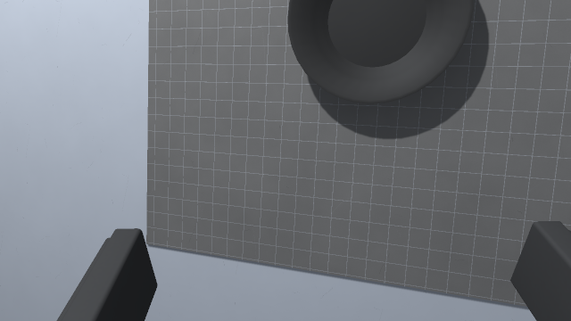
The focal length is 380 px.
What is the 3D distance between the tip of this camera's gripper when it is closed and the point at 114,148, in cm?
38.8

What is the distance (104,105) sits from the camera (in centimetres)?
42.1

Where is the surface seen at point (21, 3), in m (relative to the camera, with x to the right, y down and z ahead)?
(-0.309, -0.185, 0.442)

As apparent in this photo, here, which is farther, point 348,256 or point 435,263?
point 348,256

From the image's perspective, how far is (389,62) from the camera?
0.325m

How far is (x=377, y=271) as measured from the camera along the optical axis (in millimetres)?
347

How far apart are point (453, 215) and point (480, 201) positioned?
0.024 meters

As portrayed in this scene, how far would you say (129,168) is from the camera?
419 millimetres

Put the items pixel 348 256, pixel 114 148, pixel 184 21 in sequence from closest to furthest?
pixel 348 256
pixel 184 21
pixel 114 148

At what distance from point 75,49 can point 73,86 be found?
4.1cm

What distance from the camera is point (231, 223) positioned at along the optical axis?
0.386 m

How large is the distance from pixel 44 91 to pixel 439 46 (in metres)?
0.432

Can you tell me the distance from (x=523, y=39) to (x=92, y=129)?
0.433 meters

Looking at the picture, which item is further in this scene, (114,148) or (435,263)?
(114,148)

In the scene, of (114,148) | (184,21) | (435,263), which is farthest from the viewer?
(114,148)

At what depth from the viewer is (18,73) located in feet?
1.485

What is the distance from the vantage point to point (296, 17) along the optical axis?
330 mm

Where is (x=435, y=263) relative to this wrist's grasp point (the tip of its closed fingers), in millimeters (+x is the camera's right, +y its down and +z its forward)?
(121, 67, 238)

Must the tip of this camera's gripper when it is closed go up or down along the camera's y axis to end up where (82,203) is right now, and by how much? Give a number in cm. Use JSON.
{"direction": "down", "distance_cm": 2.7}

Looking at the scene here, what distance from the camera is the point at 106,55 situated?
16.31 inches

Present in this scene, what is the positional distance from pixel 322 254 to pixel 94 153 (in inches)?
11.09

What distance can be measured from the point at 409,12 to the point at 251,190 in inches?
8.51

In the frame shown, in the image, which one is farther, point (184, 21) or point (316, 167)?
point (184, 21)

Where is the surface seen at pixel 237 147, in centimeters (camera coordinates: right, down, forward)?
(-4.8, -1.3, 37.7)

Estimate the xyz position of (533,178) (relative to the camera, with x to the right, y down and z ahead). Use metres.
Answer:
(0.200, 0.015, 0.305)

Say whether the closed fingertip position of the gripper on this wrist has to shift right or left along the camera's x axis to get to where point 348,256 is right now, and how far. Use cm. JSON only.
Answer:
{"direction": "right", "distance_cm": 4.7}

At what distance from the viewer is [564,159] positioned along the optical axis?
0.975 feet
